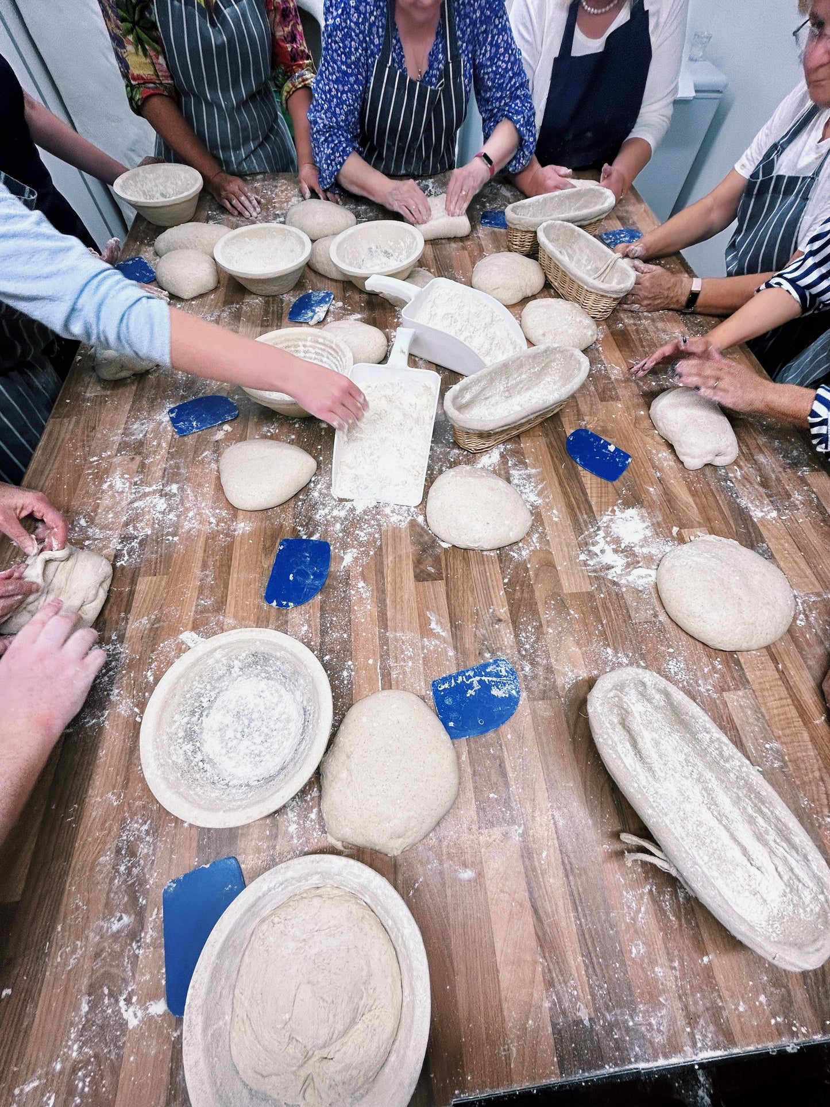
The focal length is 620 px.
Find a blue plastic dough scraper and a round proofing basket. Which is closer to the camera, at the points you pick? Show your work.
Blue plastic dough scraper: pixel (194, 921), depth ≈ 58.7 cm
Round proofing basket: pixel (308, 352), depth ≈ 93.8 cm
Compare the depths: 58.7 < 93.8
Answer: blue plastic dough scraper
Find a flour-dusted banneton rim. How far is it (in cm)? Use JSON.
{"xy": [235, 728], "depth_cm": 67.7}
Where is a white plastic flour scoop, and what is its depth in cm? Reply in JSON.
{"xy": [389, 431], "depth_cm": 88.7}
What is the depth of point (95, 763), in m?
0.666
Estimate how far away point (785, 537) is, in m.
0.839
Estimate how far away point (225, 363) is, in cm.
76.5
